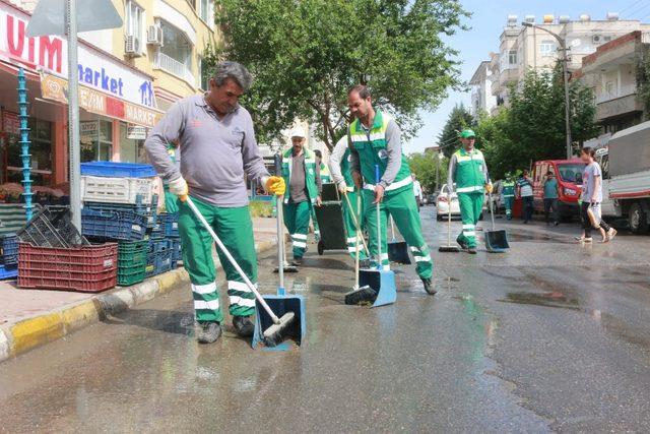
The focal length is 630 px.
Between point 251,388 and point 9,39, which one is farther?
point 9,39

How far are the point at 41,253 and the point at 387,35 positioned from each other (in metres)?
22.7

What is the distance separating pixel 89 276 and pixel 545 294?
4582 millimetres

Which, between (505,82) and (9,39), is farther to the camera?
(505,82)

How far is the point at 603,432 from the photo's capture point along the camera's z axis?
2.91 metres

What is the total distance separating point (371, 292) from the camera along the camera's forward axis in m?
5.85

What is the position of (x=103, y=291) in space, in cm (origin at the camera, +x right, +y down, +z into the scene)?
(-216, 72, 611)

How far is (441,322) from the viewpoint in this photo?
5.19 m

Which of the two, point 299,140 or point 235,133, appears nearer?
point 235,133

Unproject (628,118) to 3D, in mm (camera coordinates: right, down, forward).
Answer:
(17537, -5699, 36312)

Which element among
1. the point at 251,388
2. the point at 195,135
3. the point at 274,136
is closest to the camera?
the point at 251,388

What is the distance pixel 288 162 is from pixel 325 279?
7.09 feet

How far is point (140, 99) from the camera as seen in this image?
45.9ft

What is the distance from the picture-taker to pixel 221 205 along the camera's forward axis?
477cm

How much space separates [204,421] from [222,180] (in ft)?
6.93

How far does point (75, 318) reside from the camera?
518cm

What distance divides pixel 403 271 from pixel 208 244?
4.10 meters

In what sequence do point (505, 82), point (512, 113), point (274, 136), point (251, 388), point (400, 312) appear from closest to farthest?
point (251, 388) → point (400, 312) → point (274, 136) → point (512, 113) → point (505, 82)

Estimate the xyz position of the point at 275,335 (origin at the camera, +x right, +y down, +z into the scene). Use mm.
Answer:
(-342, 825, 4359)

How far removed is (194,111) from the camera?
473 cm

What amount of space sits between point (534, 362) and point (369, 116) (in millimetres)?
3096

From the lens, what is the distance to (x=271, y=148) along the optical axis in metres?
30.7

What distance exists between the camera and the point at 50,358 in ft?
14.3
